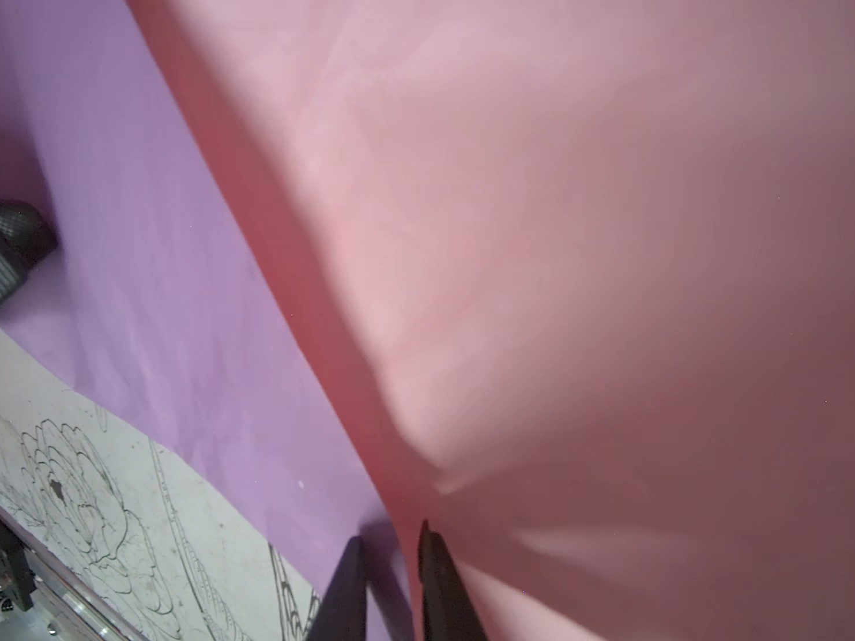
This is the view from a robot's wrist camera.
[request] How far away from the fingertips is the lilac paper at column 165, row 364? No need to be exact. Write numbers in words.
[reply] Nine centimetres.
